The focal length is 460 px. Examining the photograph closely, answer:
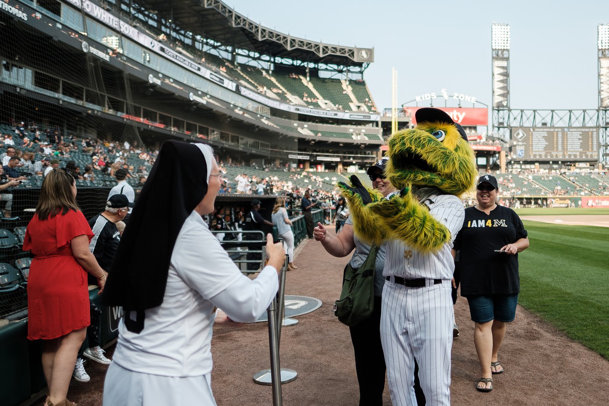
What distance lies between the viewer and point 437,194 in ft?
9.40

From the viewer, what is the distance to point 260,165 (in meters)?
51.7

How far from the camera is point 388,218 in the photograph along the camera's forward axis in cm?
251

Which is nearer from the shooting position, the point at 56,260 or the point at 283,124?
the point at 56,260

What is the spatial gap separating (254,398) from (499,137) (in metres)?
83.5

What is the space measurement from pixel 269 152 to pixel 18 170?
4429 centimetres

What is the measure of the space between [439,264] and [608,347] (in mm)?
3923

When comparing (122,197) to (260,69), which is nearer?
(122,197)

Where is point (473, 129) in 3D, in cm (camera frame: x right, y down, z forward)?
(2901, -1255, 7957)

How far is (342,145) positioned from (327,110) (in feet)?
21.1

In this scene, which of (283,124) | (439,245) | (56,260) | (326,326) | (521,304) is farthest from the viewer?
(283,124)

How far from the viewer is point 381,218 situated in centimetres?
257

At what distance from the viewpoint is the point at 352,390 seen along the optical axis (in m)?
4.19

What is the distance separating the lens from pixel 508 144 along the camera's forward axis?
257 feet

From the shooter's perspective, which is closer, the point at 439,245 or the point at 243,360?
the point at 439,245

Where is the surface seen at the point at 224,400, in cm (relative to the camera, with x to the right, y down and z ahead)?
(-69, 170, 400)

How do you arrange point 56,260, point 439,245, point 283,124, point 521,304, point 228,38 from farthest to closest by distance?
point 283,124
point 228,38
point 521,304
point 56,260
point 439,245

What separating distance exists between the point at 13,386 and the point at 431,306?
3291mm

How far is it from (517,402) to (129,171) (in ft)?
42.9

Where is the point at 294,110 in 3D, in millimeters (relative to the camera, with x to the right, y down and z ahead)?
(-1276, -12131, 60765)

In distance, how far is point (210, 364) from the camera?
179 cm

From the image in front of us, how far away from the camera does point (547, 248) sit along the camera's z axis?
14.5 meters

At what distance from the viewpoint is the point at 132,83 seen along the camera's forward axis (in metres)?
29.0
